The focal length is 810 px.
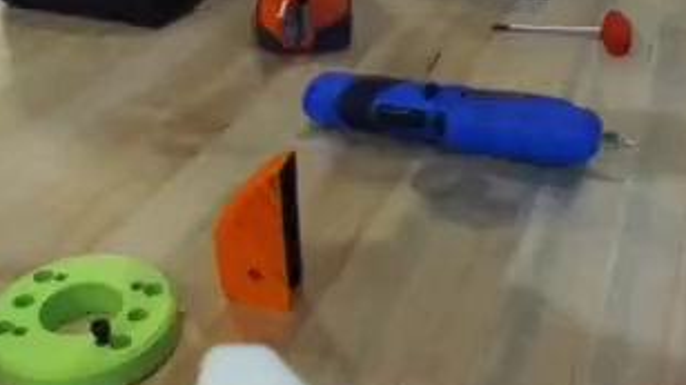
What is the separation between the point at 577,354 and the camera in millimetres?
396

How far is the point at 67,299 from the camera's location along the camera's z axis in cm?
41.7

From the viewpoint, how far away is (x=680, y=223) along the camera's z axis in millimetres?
493

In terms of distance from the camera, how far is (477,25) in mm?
763

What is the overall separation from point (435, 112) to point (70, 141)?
0.251m

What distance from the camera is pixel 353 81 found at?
1.893 ft

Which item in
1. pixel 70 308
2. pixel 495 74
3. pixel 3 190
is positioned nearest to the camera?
pixel 70 308

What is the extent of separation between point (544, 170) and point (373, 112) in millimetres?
124

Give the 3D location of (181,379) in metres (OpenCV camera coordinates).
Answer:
(-0.076, 0.089, 0.388)

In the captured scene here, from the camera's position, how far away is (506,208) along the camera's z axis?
1.669 ft

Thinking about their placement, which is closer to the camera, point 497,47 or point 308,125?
point 308,125

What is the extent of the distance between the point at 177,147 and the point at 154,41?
0.189 metres

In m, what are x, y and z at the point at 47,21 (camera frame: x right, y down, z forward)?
(-0.259, -0.150, 0.761)

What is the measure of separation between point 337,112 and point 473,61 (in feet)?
0.579

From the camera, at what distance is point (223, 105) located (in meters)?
0.626

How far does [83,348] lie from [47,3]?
1.562 feet

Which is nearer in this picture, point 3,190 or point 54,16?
point 3,190

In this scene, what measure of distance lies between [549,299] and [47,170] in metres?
0.330

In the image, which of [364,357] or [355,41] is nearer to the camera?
[364,357]

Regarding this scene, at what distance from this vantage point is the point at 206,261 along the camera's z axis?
465 millimetres

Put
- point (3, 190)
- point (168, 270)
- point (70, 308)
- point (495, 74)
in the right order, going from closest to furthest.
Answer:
1. point (70, 308)
2. point (168, 270)
3. point (3, 190)
4. point (495, 74)

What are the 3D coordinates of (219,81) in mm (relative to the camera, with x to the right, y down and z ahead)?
(-96, -86, 659)

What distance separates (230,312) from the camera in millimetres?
428
